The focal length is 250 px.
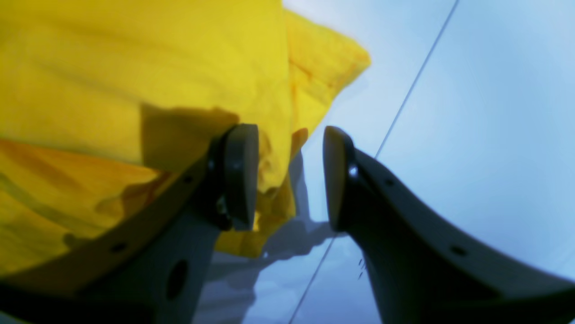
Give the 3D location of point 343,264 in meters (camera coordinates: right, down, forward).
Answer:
(0.041, 0.076, 0.185)

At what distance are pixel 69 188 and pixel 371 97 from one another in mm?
185

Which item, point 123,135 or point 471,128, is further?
point 471,128

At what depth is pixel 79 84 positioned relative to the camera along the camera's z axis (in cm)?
12.1

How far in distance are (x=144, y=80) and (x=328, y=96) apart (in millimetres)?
101

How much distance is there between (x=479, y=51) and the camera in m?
0.166

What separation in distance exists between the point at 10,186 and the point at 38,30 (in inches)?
3.21

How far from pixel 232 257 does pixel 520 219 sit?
0.785 feet

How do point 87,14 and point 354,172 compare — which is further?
point 87,14

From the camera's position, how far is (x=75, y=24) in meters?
0.116

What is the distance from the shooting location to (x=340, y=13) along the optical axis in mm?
145

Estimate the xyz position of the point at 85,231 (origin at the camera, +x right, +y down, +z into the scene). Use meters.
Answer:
(-0.110, 0.038, 0.133)

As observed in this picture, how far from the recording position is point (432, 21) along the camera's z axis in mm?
156

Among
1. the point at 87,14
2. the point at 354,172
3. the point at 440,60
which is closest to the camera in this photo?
the point at 354,172

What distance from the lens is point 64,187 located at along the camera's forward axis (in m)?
0.133

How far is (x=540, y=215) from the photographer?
8.27 inches

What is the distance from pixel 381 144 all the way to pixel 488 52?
9.7 centimetres

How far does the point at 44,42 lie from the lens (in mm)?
115

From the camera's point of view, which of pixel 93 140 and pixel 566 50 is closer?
pixel 93 140

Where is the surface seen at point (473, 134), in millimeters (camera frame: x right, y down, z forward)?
(136, -21, 180)

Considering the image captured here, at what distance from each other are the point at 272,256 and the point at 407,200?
12.5cm

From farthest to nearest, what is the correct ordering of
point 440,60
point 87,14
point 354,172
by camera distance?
point 440,60, point 87,14, point 354,172

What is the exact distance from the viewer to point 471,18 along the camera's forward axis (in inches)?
6.30
